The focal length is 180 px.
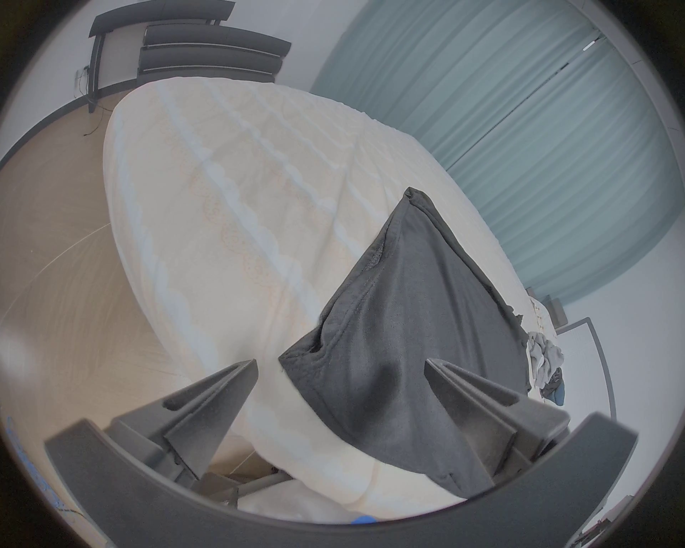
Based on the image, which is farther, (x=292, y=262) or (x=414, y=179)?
(x=414, y=179)

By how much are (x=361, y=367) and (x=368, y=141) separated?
464 millimetres

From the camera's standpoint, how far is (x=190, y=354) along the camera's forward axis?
0.278 ft

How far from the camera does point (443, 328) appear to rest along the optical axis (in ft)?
0.666

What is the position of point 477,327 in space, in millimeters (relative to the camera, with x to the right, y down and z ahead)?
(217, 84, 250)

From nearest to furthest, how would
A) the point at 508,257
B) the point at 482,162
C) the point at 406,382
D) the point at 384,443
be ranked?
1. the point at 384,443
2. the point at 406,382
3. the point at 482,162
4. the point at 508,257

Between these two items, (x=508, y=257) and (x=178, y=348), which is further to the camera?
(x=508, y=257)

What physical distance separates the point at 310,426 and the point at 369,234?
186mm

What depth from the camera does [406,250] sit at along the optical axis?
0.761 feet

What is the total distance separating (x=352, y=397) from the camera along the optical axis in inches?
4.62

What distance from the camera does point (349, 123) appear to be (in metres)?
0.389

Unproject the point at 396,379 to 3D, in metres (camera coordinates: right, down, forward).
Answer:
(0.043, 0.084, 0.135)

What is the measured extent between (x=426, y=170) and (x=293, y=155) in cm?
59.3

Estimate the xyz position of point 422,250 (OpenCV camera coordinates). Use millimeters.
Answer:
(115, -36, 255)

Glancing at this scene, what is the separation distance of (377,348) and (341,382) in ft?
0.134

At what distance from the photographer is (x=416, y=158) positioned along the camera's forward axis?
2.063ft

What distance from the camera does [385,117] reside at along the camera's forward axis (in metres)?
1.328

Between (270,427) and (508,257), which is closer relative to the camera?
(270,427)

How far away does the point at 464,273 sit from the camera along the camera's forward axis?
1.004 ft

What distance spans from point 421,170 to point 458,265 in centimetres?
41.3

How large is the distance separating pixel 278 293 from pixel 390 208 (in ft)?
0.704

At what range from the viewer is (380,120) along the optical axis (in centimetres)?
136.7

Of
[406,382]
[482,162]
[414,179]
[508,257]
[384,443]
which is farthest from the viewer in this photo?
[508,257]
